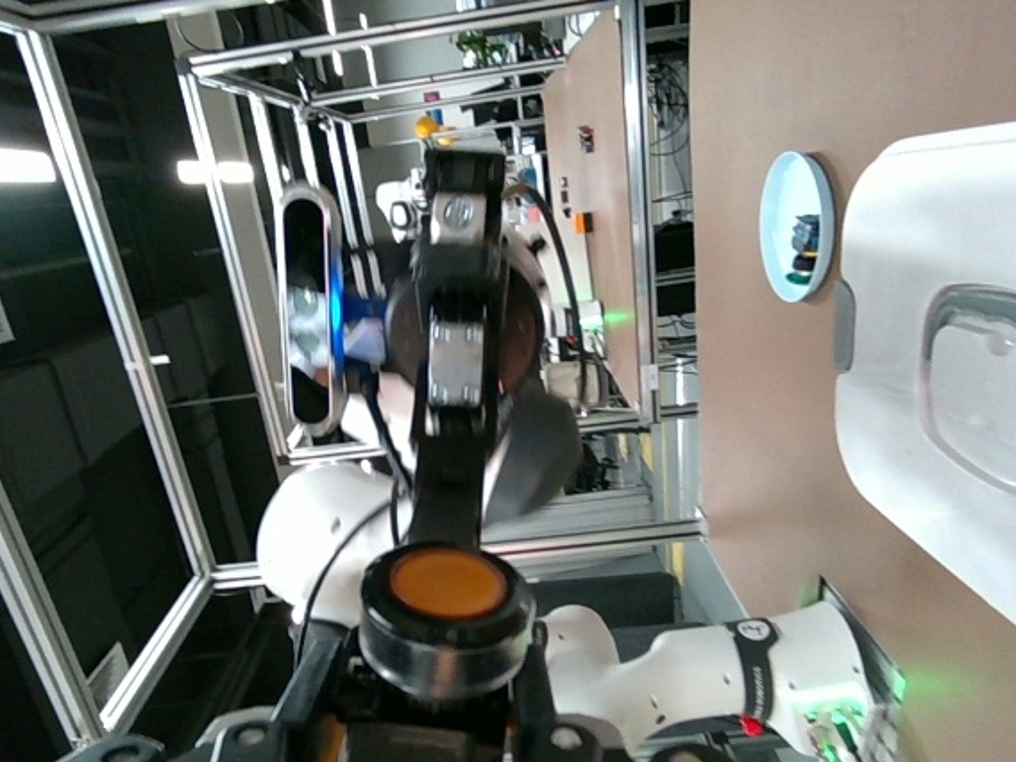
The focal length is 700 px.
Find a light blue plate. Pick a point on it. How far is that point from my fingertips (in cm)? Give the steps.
Where the fingertips would meet: at (431, 684), depth ≈ 16.4 cm
Light blue plate: at (796, 188), depth ≈ 84.1 cm
Forward = object depth - fingertip depth = 84.1 - 16.4 = 67.7 cm
Right of the fingertips ≈ 40.2 cm
Down from the fingertips ≈ -35.8 cm
Distance = √(forward² + right² + down²) = √(67.7² + 40.2² + (-35.8)²) = 86.5 cm
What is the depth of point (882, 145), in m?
0.675
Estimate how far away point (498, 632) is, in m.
0.130
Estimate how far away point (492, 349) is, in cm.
27.3
